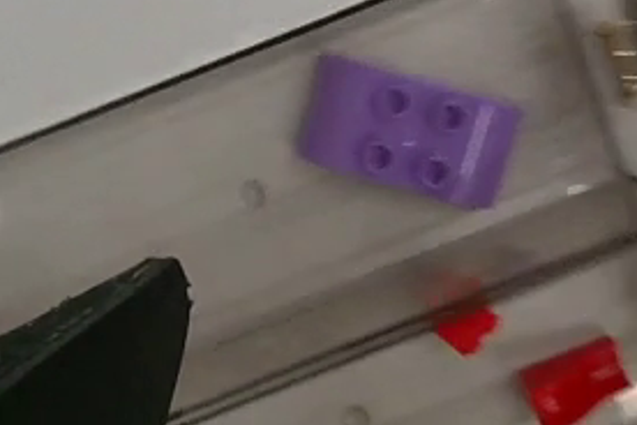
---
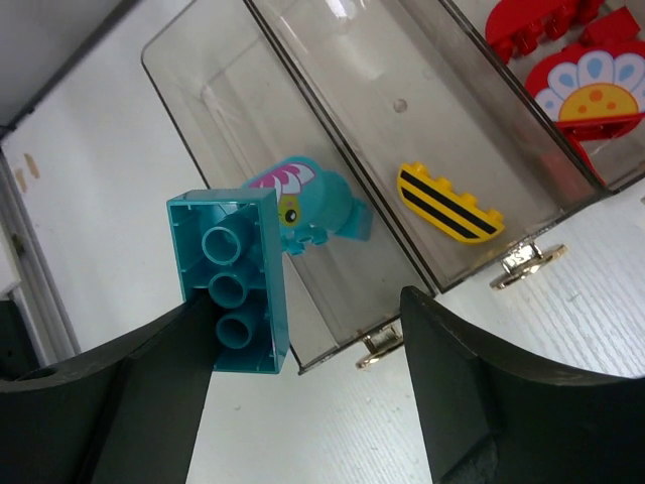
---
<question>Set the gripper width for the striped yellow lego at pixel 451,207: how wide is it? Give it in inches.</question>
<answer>0.8 in</answer>
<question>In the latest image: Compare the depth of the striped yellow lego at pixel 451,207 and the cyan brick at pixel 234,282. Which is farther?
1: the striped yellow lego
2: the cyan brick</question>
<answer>1</answer>
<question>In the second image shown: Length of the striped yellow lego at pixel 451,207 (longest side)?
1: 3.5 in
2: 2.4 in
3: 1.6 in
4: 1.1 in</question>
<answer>2</answer>
